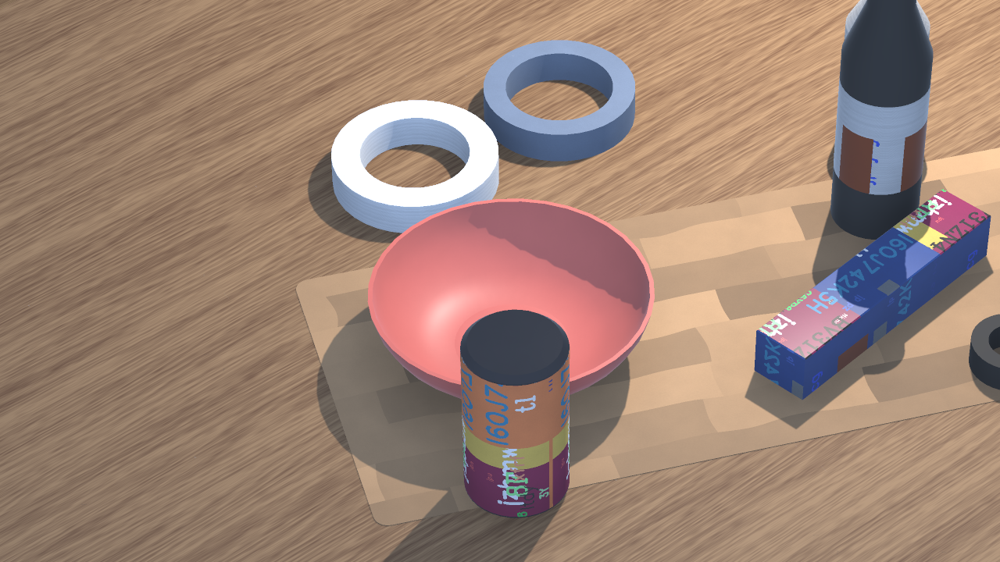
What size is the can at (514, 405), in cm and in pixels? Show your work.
Actual size ≈ 13.2 cm
Endpoints: (514, 310), (514, 517)
Size in pixels = 517 - 310 = 207 px
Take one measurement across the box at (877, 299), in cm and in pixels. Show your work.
Actual size ≈ 5.3 cm
Endpoints: (847, 261), (897, 324)
Size in pixels = √((897 - 847)² + (324 - 261)²) = 80 px
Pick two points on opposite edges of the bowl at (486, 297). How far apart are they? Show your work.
Actual size ≈ 18.5 cm
Endpoints: (368, 302), (654, 292)
Size in pixels = √((654 - 368)² + (302 - 292)²) = 286 px
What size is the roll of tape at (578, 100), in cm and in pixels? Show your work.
Actual size ≈ 10.6 cm
Endpoints: (483, 100), (634, 100)
Size in pixels = 634 - 483 = 151 px
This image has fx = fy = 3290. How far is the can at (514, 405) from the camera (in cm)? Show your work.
Depth = focal length × actual size / size in pixels = 3290 × 13.2 / 207 = 209.8 cm
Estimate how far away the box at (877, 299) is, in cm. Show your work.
Depth = focal length × actual size / size in pixels = 3290 × 5.3 / 80 = 218.0 cm
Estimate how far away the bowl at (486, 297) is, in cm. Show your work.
Depth = focal length × actual size / size in pixels = 3290 × 18.5 / 286 = 212.8 cm
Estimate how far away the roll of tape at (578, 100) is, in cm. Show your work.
Depth = focal length × actual size / size in pixels = 3290 × 10.6 / 151 = 231.0 cm
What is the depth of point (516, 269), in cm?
219.1
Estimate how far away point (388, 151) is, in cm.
230.6
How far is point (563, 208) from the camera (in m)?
2.181
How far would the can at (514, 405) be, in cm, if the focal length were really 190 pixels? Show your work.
Depth = focal length × actual size / size in pixels = 190 × 13.2 / 207 = 12.1 cm
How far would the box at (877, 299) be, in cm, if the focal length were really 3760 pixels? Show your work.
Depth = focal length × actual size / size in pixels = 3760 × 5.3 / 80 = 249.1 cm
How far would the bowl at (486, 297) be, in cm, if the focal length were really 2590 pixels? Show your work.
Depth = focal length × actual size / size in pixels = 2590 × 18.5 / 286 = 167.5 cm
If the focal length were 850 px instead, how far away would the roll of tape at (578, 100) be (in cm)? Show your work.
Depth = focal length × actual size / size in pixels = 850 × 10.6 / 151 = 59.7 cm
